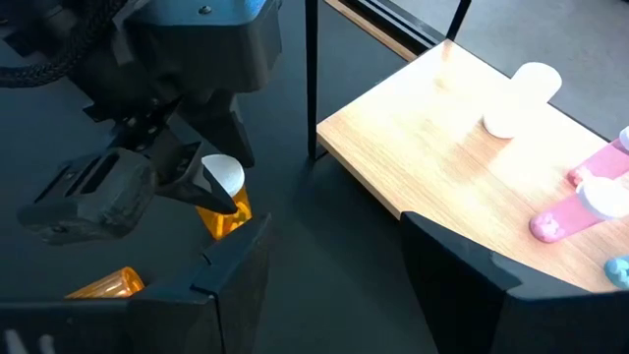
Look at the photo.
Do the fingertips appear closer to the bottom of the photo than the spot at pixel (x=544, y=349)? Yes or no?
no
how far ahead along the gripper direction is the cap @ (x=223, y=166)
~12.5 cm
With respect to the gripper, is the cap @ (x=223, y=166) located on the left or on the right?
left
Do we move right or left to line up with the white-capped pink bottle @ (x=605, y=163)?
right
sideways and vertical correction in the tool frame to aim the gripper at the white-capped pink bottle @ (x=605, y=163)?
21.0 cm to the right and 2.0 cm down
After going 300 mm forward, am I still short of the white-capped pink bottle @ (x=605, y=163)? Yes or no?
no
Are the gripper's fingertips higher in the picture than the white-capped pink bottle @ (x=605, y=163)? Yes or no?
no
